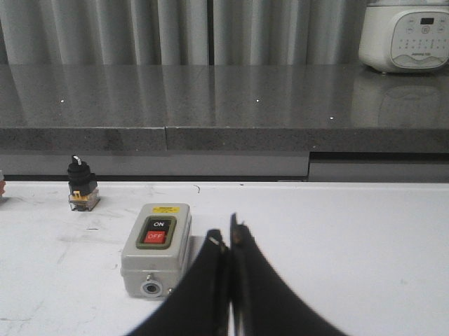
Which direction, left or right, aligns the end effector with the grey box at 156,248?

Left.

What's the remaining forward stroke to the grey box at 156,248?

Still 17.9 cm.

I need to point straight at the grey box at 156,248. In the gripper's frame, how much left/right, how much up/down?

The gripper should go 6.7 cm left and 12.3 cm down.

